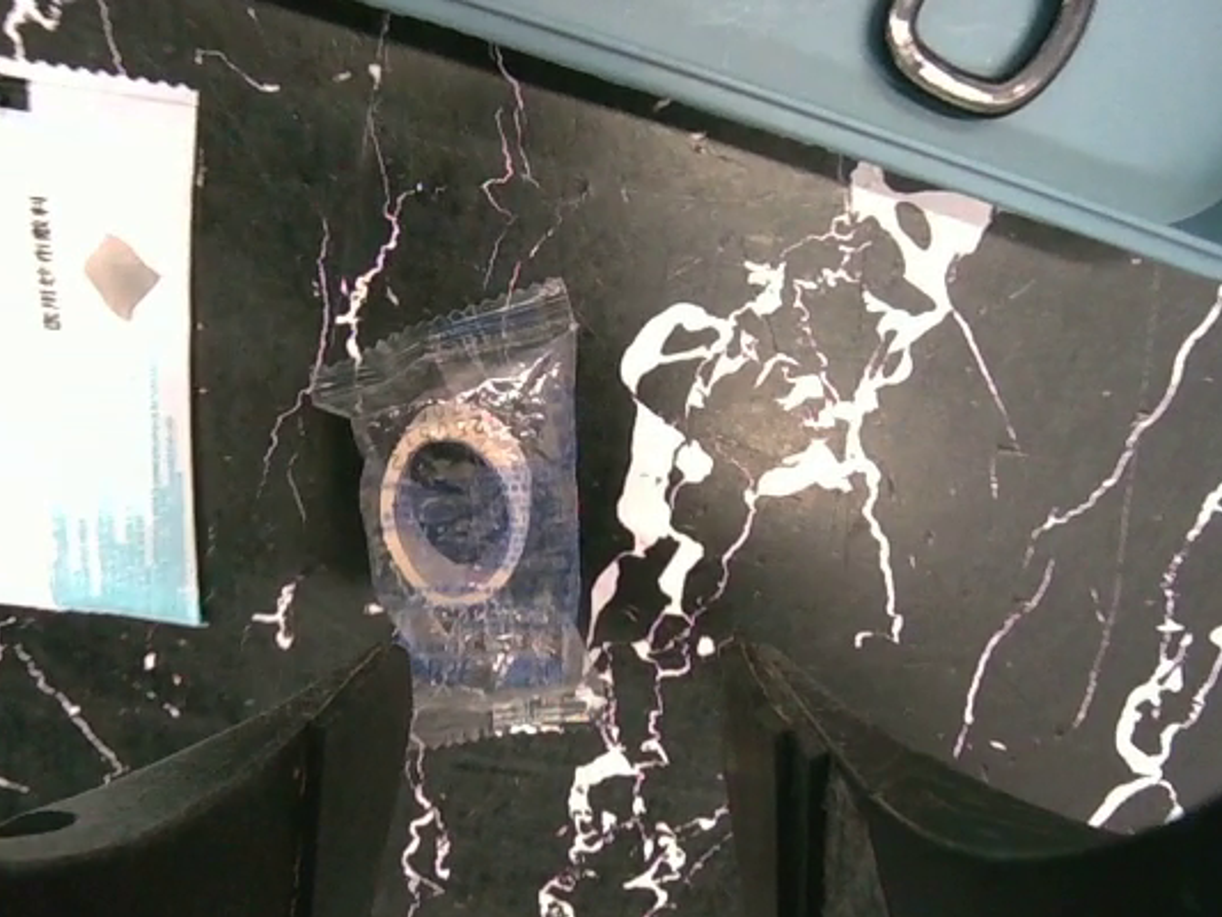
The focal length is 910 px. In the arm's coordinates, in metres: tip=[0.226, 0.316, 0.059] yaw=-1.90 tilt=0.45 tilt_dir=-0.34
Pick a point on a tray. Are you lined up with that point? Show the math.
Tray: pixel (1179, 143)
Where the gripper would land: (568, 570)
Gap right in the picture ≈ 0.109 m
Gap up in the picture ≈ 0.080 m
Picture right, in the arm's axes = (cos(yaw), sin(yaw)) = (cos(-1.90), sin(-1.90)) = (-0.323, -0.946)
Picture up, in the arm's axes = (-sin(yaw), cos(yaw)) = (0.946, -0.323)
Move = gap right × picture right + gap up × picture up = 0.109 × (-0.323, -0.946) + 0.080 × (0.946, -0.323) = (0.040, -0.129) m
Goal = tip + move = (0.226, 0.316) + (0.040, -0.129) = (0.266, 0.187) m
Length of the move = √(0.040² + (-0.129)²) = 0.135 m
Lined up (within 0.02 m)? 0.135 ≥ 0.02, so no
